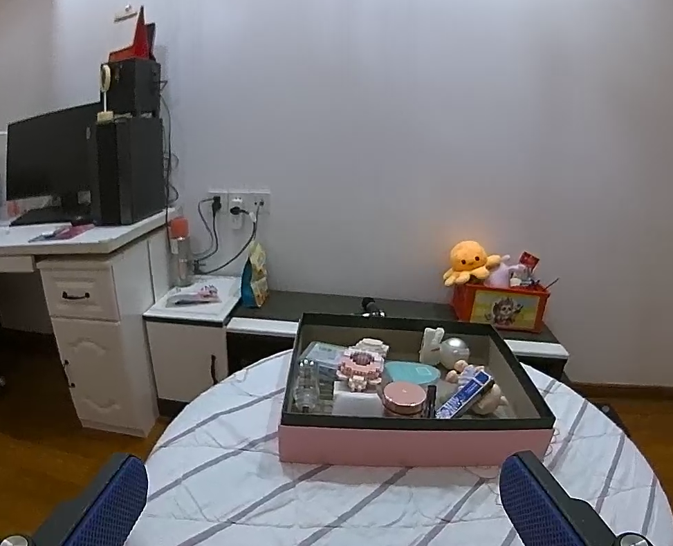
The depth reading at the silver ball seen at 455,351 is 53.8 centimeters.
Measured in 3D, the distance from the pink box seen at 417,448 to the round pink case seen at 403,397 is 5.3 centimeters.
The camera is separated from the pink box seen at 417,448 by 37.4 centimeters.
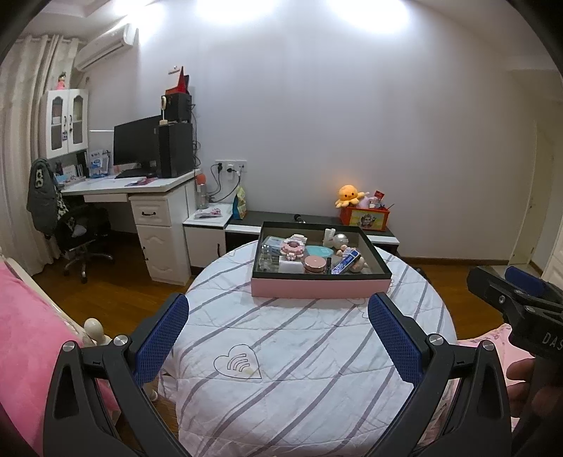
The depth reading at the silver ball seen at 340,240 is 54.3 centimeters.
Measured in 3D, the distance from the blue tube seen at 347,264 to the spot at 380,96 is 144.3 centimeters.
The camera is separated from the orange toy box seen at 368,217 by 139.9 centimeters.
